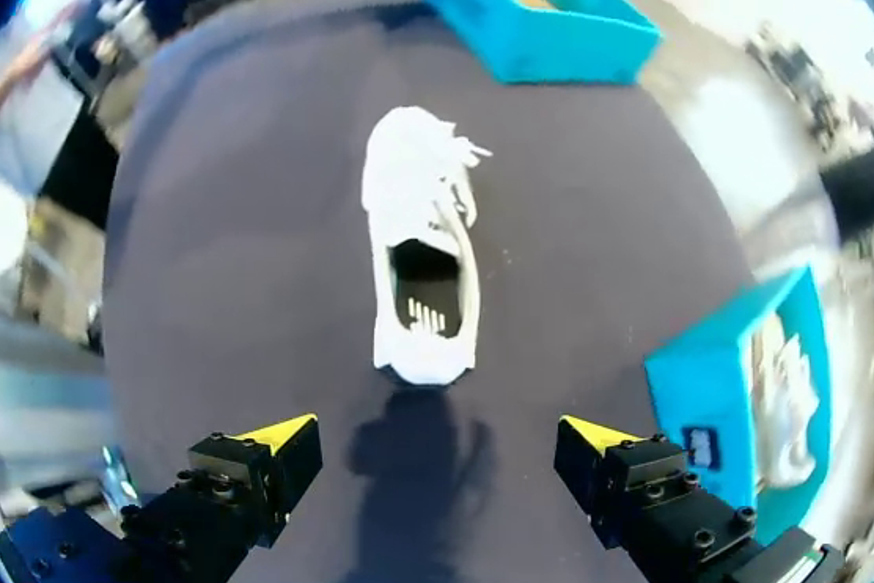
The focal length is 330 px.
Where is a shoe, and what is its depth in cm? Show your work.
Position in the image: (422, 238)
Edges: (371, 242), (472, 249)
Size in the image = sqrt((472 - 371)^2 + (249 - 242)^2) = 101 px
Physical size: about 7.4 cm
Depth = focal length * physical size / size in the image = 330 * 7.4 / 101 = 24.2 cm
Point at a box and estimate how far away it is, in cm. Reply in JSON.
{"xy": [717, 388], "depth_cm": 21.6}
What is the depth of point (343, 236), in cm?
32.9
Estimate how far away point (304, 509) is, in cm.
26.1
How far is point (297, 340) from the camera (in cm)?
30.1
